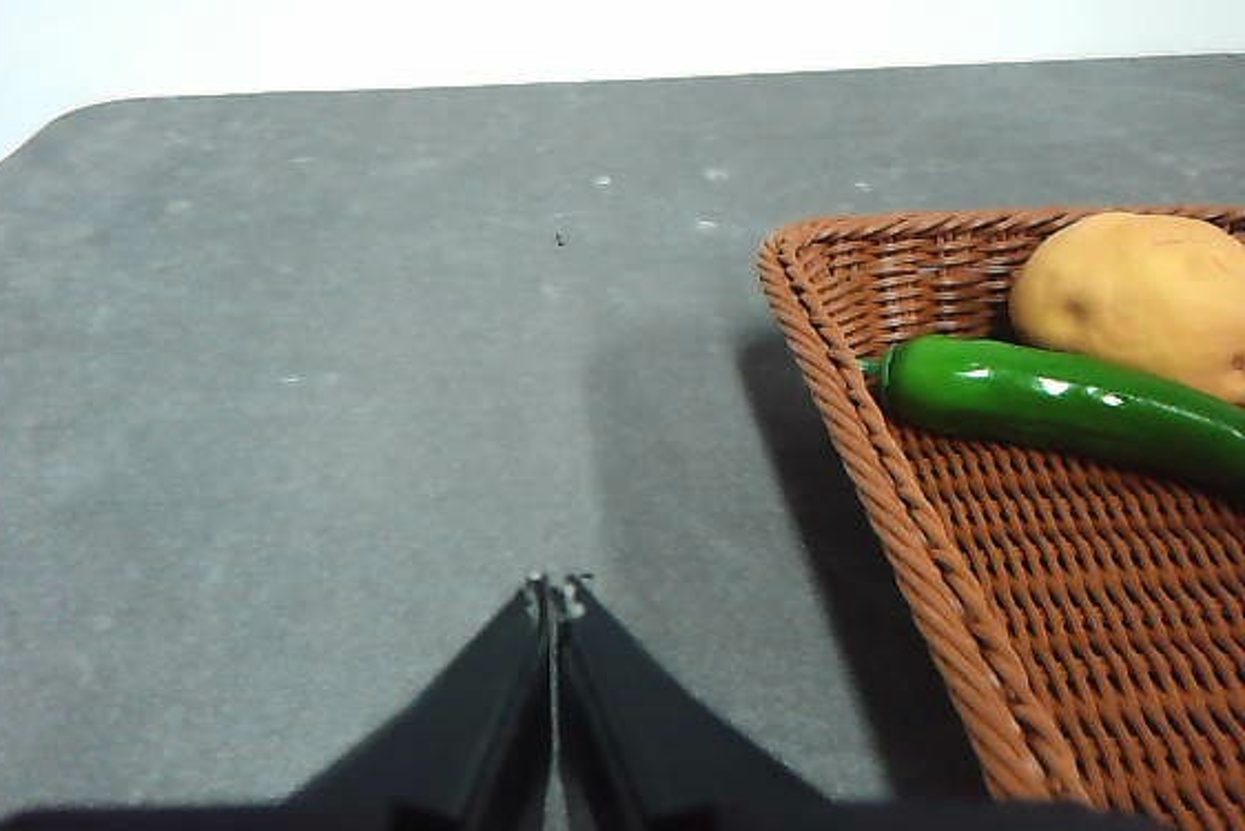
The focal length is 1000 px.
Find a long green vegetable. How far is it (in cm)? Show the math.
Pixel: (975, 388)
Opposite edges: (1049, 447), (1070, 354)
Size in the image = sqrt((1070 - 1049)**2 + (447 - 354)**2) = 95 px
Physical size ~ 3.0 cm
Depth = focal length * physical size / size in the image = 1000 * 3.0 / 95 = 31.6 cm
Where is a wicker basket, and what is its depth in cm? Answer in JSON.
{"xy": [1075, 588], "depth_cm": 28.0}
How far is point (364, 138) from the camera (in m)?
0.648
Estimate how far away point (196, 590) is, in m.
0.306
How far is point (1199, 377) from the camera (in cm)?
31.3
